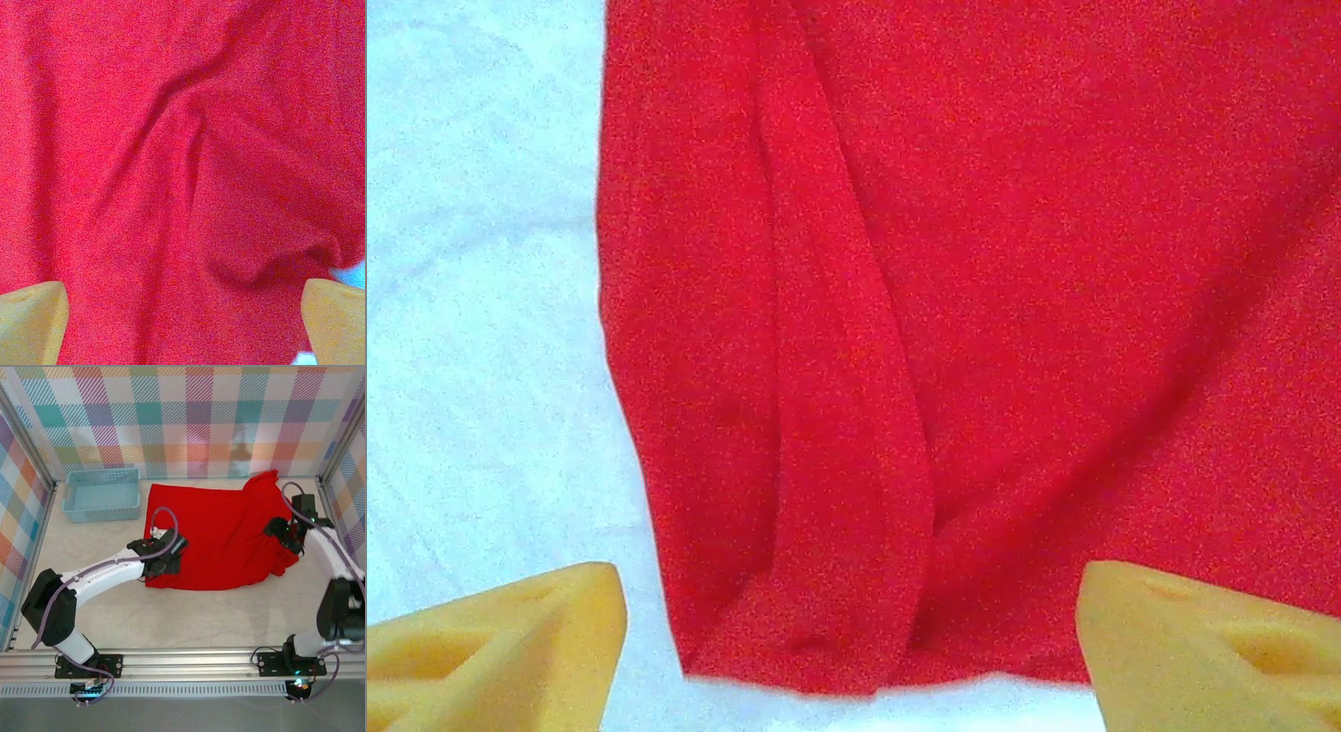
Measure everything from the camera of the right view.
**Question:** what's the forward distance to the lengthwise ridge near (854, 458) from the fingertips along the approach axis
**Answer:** Estimated 9.0 centimetres.

